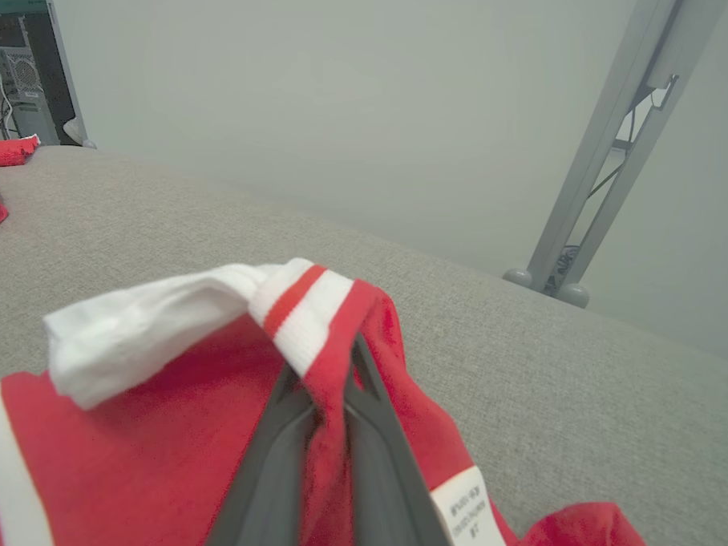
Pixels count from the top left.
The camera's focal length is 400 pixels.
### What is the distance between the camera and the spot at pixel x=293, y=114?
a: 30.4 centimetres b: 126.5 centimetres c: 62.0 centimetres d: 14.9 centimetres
c: 62.0 centimetres

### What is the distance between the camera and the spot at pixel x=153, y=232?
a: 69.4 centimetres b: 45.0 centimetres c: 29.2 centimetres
c: 29.2 centimetres

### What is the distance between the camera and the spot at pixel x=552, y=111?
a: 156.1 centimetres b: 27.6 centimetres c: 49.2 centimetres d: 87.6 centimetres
c: 49.2 centimetres

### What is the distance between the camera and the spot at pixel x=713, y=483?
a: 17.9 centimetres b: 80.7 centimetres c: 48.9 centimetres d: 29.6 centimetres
a: 17.9 centimetres

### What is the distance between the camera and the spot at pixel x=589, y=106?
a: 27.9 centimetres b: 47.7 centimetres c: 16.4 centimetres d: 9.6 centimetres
b: 47.7 centimetres

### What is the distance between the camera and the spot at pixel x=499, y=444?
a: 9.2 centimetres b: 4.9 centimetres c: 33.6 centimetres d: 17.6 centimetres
d: 17.6 centimetres

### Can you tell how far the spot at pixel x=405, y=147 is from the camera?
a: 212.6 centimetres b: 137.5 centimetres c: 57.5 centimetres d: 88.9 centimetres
c: 57.5 centimetres

